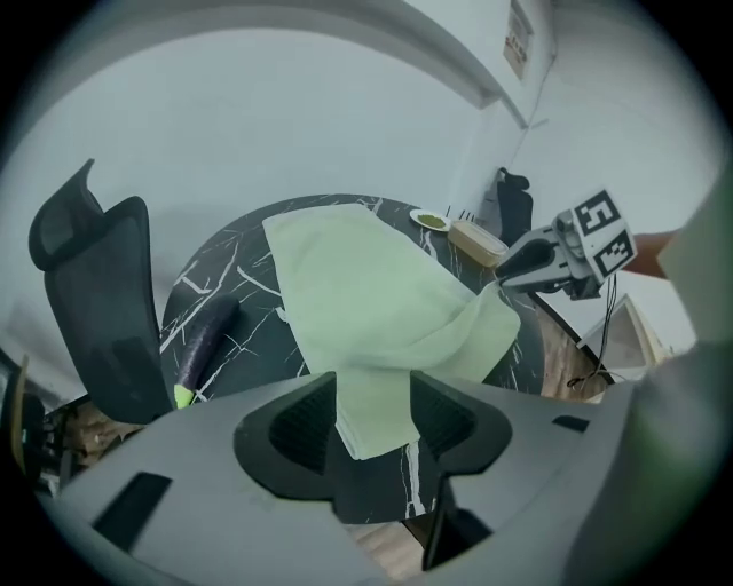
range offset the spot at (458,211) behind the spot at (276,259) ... 95.4 cm
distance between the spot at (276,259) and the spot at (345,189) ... 57.1 cm
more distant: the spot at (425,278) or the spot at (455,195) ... the spot at (455,195)
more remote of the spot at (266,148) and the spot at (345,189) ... the spot at (345,189)
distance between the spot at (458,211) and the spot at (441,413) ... 156.8 cm
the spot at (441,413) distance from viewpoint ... 6.3 cm
